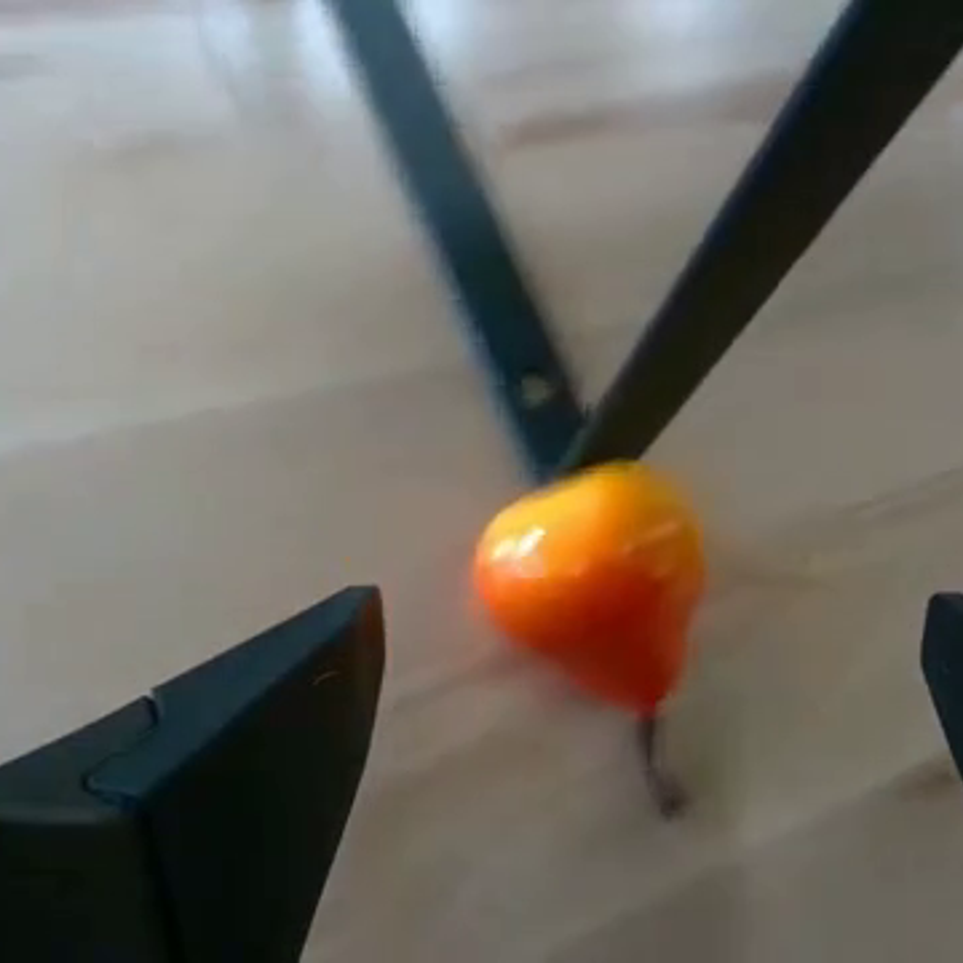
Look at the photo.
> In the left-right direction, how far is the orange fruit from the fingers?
0.007 meters left
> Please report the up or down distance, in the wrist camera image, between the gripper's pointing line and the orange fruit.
0.008 meters up
